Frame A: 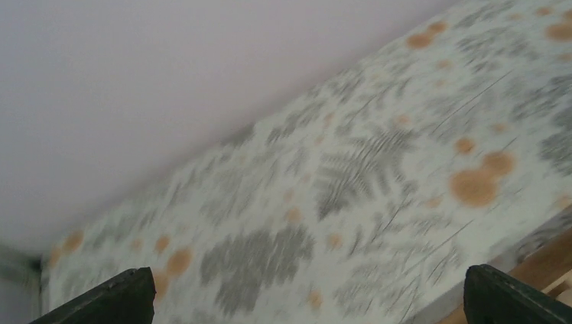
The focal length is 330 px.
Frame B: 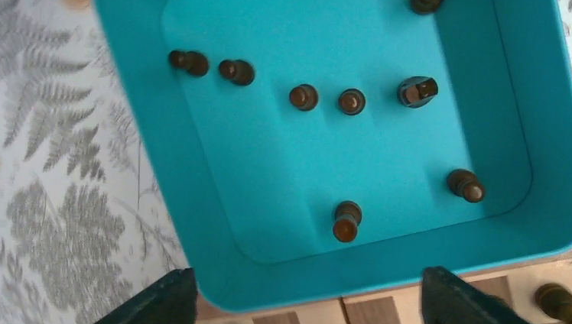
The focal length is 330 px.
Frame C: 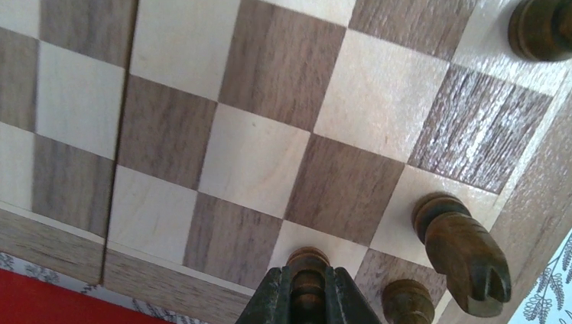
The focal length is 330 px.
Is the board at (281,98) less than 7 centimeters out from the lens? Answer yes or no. No.
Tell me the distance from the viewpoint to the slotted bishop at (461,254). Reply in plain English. Seen from the camera, the slotted bishop at (461,254) lies at a depth of 7.1 centimeters.
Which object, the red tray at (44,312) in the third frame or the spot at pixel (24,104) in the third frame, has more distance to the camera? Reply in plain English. In terms of distance to the camera, between the red tray at (44,312) in the third frame and the spot at pixel (24,104) in the third frame the larger belongs to the red tray at (44,312) in the third frame.
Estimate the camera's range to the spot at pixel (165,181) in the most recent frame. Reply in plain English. The spot at pixel (165,181) in the most recent frame has a depth from the camera of 11.2 centimeters.
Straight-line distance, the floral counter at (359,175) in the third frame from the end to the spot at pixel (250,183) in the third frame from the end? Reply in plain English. Between the floral counter at (359,175) in the third frame from the end and the spot at pixel (250,183) in the third frame from the end, the distance is 13.6 centimeters.
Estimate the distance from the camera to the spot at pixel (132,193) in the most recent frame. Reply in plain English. The depth of the spot at pixel (132,193) in the most recent frame is 11.5 centimeters.
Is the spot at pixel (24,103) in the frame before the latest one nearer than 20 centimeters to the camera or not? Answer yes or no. No.
